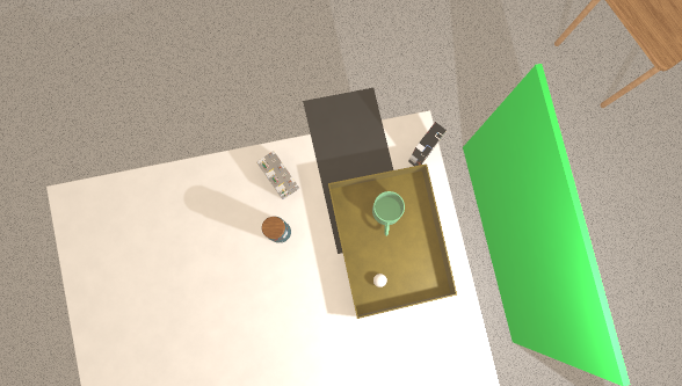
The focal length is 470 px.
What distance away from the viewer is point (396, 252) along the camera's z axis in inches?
56.26

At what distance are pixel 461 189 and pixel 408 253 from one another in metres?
0.837

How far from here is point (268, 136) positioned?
87.29 inches

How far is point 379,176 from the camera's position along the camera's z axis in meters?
1.431

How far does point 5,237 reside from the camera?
7.073 feet

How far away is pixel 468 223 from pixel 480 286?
29.9 cm

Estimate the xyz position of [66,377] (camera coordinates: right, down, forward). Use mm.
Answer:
(-1120, 763, 2049)

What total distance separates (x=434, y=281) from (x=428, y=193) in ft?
0.893

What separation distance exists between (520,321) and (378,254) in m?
0.850

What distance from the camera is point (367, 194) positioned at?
146.2cm

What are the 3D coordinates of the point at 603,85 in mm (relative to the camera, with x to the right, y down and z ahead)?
(1300, -538, 2240)

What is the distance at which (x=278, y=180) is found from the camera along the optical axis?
55.51 inches

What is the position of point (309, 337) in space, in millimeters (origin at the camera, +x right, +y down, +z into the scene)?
(-93, 429, 1393)

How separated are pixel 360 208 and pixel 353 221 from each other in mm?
48

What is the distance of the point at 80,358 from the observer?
54.99 inches

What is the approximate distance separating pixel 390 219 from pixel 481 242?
849mm

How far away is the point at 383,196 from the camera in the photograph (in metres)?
1.431

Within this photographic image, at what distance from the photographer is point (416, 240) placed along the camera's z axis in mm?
1434
